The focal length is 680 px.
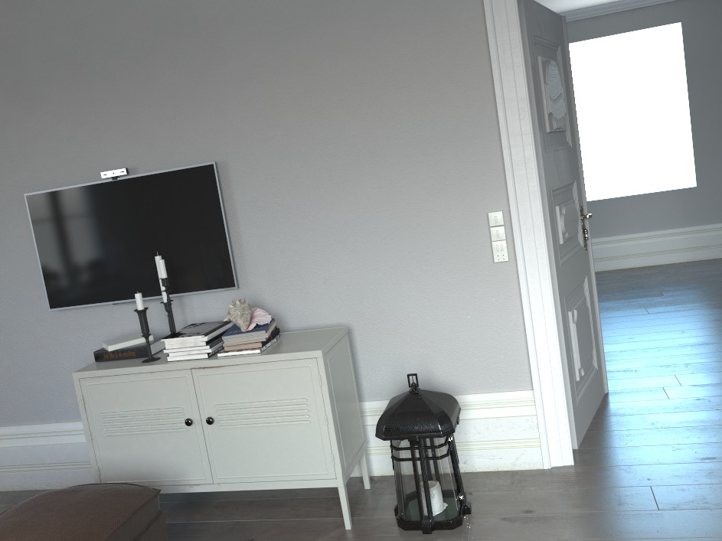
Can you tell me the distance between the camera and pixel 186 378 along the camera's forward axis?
283cm

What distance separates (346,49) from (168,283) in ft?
4.23

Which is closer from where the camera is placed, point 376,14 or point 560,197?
point 376,14

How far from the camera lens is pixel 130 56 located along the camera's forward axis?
3211mm

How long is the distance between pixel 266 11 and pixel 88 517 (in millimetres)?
2160

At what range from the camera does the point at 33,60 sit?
334 cm

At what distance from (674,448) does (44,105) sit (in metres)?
3.39

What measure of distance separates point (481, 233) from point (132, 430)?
1.73 meters

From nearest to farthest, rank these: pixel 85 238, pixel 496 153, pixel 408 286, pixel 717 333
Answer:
pixel 496 153 < pixel 408 286 < pixel 85 238 < pixel 717 333

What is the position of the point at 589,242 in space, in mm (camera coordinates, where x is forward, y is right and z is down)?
(3677, 1243, -154)

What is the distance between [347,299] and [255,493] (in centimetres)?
103

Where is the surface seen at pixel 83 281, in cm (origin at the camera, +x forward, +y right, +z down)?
(344, -140, 6)

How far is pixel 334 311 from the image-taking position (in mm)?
3180

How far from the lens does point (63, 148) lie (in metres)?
3.38

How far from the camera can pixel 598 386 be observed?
3.65 metres

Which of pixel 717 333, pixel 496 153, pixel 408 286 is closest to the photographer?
pixel 496 153

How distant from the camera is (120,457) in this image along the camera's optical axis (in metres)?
2.98

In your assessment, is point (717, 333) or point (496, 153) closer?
point (496, 153)

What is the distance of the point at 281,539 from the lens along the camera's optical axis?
2785 millimetres

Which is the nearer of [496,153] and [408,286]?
[496,153]

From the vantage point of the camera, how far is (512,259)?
294cm

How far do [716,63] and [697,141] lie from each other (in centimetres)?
77

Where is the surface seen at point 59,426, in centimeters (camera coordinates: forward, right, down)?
(366, -161, 83)
